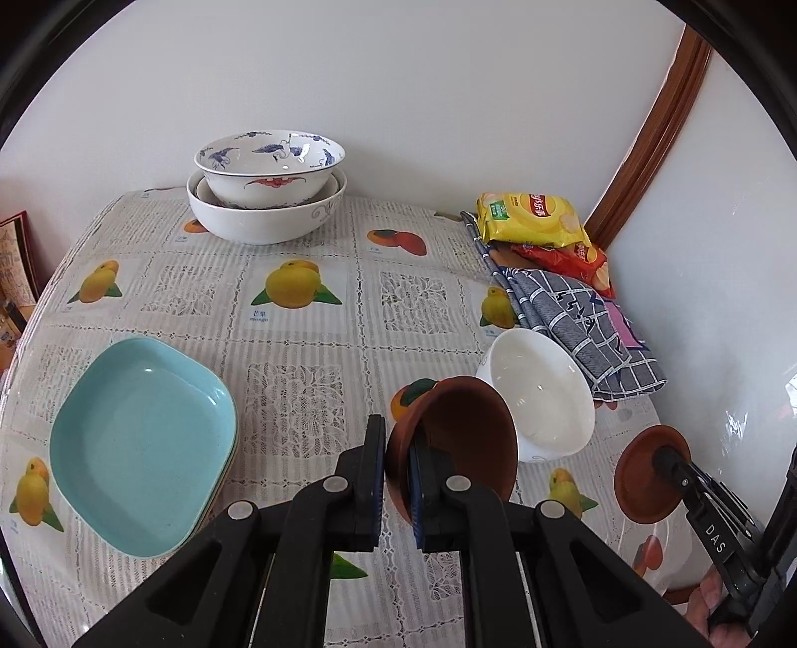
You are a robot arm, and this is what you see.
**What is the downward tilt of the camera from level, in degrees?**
46 degrees

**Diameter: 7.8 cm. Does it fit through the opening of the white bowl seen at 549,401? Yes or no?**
yes

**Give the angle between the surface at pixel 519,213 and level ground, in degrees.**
26 degrees

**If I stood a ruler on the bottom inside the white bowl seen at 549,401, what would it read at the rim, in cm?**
5.6 cm

